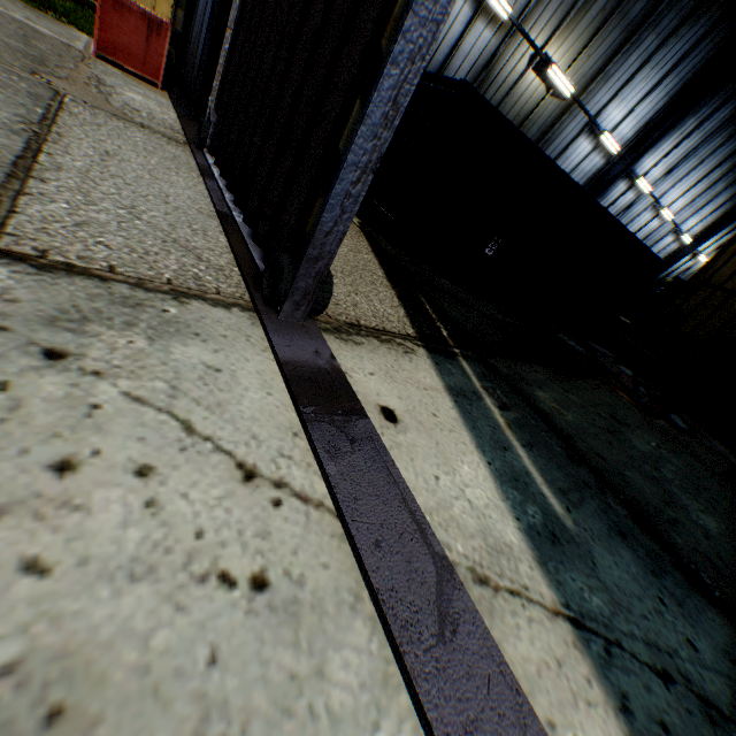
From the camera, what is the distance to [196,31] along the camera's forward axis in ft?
27.2

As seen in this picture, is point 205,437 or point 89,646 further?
point 205,437

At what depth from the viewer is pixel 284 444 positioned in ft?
6.25

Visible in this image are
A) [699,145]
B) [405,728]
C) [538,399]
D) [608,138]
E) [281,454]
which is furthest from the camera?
[699,145]

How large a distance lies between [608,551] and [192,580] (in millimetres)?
2710

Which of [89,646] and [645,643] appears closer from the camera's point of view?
[89,646]

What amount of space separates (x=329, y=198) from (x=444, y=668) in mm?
2446

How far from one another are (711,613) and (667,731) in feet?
4.61

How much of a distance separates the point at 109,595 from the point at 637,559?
3243mm

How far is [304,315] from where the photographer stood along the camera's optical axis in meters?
2.85

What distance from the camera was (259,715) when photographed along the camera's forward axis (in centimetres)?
106

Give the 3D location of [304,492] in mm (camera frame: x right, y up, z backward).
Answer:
(-300, -587, -1732)

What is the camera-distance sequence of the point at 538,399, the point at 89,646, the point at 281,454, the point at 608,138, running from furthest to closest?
the point at 608,138
the point at 538,399
the point at 281,454
the point at 89,646

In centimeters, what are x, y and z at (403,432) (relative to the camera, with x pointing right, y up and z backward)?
(24, -44, -249)

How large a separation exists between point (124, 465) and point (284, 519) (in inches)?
26.1

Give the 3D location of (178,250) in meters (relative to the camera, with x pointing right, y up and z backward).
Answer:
(-1.52, 0.95, -2.95)

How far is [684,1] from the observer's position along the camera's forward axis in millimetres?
12375

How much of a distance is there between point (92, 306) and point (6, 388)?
0.71m

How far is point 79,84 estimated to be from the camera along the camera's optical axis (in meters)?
5.32

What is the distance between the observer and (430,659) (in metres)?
1.37

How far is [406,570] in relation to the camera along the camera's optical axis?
1612mm

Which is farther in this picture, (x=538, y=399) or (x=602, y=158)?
(x=602, y=158)

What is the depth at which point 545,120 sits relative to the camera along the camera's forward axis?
1438 cm
